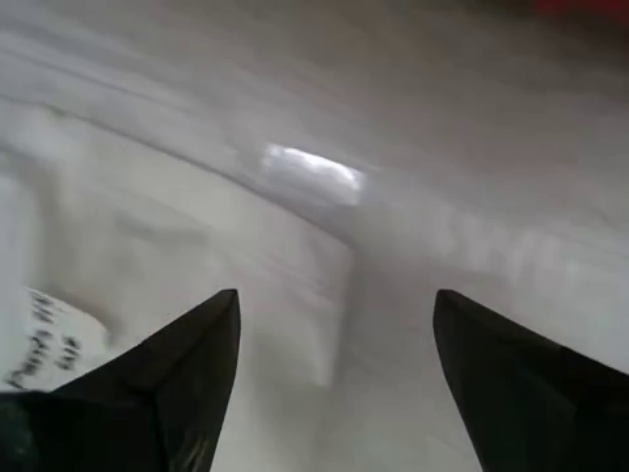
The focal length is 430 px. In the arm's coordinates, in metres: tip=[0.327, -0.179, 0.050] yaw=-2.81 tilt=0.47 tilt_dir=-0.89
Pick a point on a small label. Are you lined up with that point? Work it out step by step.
Small label: pixel (47, 344)
Where the gripper would land: (348, 297)
Error right in the image ~ -0.119 m
Error up in the image ~ -0.020 m
Image right, in the arm's axes = (cos(yaw), sin(yaw)) = (cos(-2.81), sin(-2.81)) = (-0.946, -0.326)
Image up, in the arm's axes = (-sin(yaw), cos(yaw)) = (0.326, -0.946)
Move = error right * image right + error up * image up = -0.119 * (-0.946, -0.326) + (-0.020) * (0.326, -0.946) = (0.106, 0.058) m
New position = tip + move = (0.327, -0.179) + (0.106, 0.058) = (0.433, -0.121) m
Length of the move = sqrt(0.106**2 + 0.058**2) = 0.121 m
Lined up (within 0.02 m)? 0.121 >= 0.02, so no
